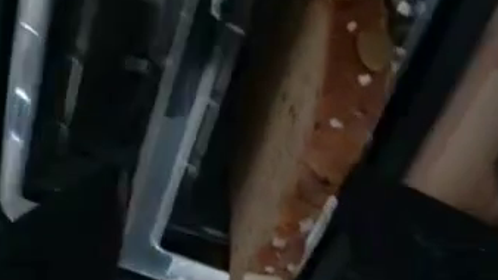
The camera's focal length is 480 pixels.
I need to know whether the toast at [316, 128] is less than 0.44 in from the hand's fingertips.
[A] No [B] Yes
A
